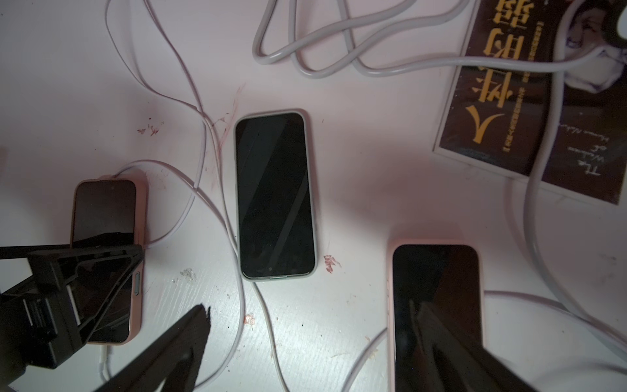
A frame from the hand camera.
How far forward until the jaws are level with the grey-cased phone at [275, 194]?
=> 127 millimetres
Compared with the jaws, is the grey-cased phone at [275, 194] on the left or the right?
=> left
